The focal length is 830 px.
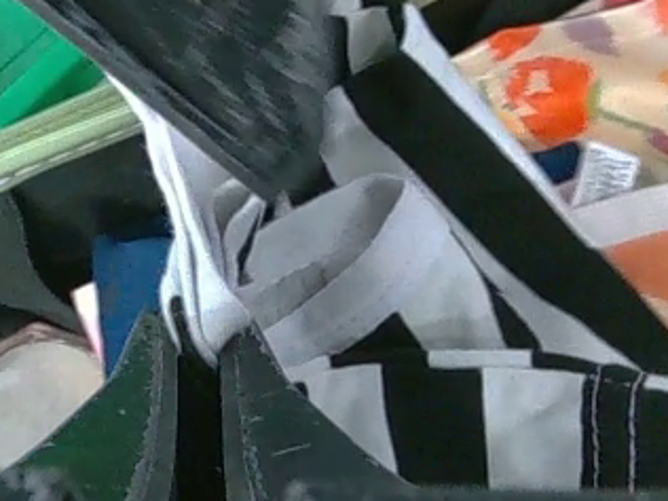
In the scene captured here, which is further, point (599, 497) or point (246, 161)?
point (246, 161)

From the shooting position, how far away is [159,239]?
0.24 meters

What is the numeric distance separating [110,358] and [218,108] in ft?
0.52

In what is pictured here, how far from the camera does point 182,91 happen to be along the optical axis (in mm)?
104

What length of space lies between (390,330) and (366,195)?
0.100 feet

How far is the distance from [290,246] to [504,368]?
5.5 cm

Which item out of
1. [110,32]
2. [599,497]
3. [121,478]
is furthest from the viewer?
[110,32]

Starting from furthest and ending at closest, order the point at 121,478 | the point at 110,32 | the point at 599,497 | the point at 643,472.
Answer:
the point at 643,472 > the point at 110,32 > the point at 121,478 > the point at 599,497

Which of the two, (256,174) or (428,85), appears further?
(428,85)

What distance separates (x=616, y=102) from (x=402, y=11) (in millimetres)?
132

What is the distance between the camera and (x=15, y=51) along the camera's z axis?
346 mm

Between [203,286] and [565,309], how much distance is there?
0.389ft

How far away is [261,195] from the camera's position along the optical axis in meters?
0.12

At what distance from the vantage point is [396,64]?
22.4 cm

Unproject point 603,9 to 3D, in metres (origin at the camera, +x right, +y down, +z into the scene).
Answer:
(0.090, -0.082, 0.293)

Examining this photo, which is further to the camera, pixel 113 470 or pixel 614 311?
pixel 614 311

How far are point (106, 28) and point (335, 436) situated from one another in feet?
0.18

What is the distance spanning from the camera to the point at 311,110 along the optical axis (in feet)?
0.36

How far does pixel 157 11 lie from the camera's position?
0.318 feet

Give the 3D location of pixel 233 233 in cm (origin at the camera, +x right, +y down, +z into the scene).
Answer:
(-1.9, -0.3, 14.9)

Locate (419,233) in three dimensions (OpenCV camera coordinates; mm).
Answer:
(18, -4, 191)

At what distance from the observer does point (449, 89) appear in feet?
0.74

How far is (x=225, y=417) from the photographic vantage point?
0.10m
